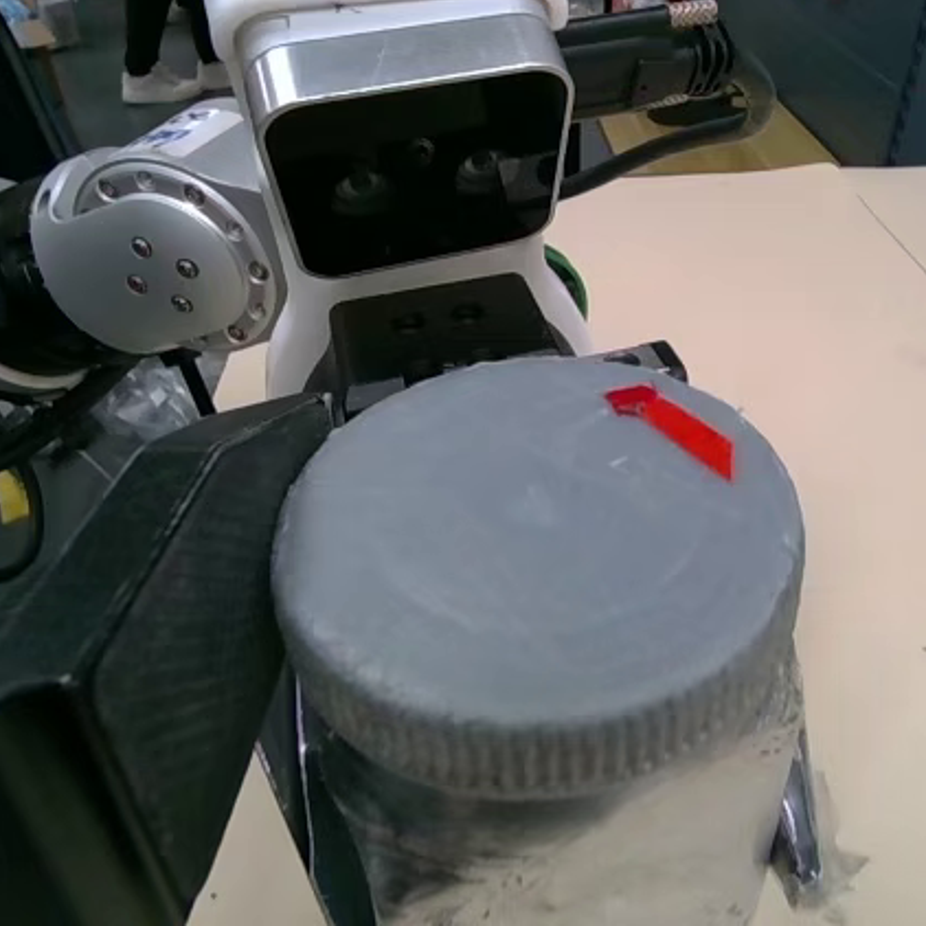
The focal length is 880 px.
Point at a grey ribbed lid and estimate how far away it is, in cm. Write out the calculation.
Pixel: (534, 606)
Edges: (273, 577), (799, 577)
Span in pixels = 799 - 273 = 526 px
Actual span: about 4.5 cm
Distance from the camera = focal length * actual span / span in pixels = 880 * 4.5 / 526 = 7.5 cm
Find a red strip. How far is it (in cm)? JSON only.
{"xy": [635, 400], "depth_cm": 9.0}
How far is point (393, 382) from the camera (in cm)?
14.6
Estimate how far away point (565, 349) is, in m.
0.160
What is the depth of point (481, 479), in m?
0.082
